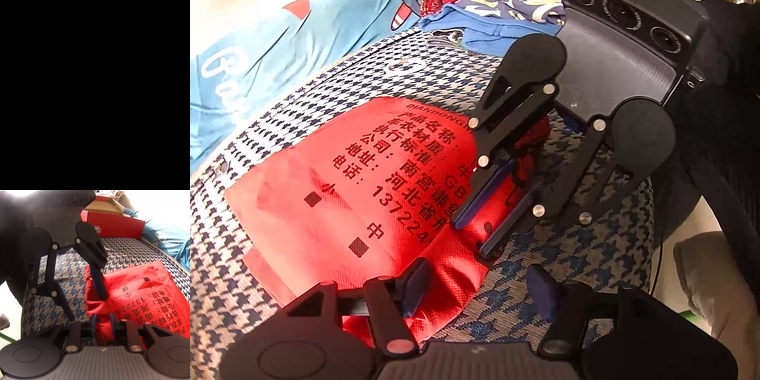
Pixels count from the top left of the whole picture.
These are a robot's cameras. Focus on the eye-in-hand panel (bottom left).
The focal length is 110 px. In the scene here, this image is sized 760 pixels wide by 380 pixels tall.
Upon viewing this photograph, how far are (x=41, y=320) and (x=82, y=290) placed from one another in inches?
3.76

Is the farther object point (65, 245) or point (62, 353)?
point (65, 245)

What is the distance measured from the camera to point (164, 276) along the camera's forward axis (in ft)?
0.632

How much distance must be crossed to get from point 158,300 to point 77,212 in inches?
7.69

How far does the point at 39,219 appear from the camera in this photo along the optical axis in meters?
0.111

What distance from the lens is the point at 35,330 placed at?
0.463 feet

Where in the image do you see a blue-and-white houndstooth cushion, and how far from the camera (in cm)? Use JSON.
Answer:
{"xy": [66, 277], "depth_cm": 22.6}

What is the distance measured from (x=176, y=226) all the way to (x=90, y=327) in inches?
22.36

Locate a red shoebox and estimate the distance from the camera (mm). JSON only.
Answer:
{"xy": [115, 225], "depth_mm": 434}

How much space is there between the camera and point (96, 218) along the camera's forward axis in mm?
387

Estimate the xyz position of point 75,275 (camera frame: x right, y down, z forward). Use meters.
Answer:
(-0.042, -0.021, 0.236)

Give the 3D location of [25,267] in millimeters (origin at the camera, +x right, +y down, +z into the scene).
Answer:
(-82, -22, 108)

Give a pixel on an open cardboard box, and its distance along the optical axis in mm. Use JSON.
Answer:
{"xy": [105, 206], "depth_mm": 613}

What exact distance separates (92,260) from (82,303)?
0.074 m

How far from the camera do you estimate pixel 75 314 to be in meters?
0.168

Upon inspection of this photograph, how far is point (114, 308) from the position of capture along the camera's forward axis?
177mm

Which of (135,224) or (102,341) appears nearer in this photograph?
(102,341)

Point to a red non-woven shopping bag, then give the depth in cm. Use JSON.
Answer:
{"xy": [152, 292], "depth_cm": 17.5}

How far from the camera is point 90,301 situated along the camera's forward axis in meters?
0.180

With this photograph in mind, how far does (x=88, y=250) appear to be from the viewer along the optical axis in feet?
0.530

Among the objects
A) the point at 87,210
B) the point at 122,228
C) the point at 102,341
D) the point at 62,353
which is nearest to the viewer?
the point at 62,353
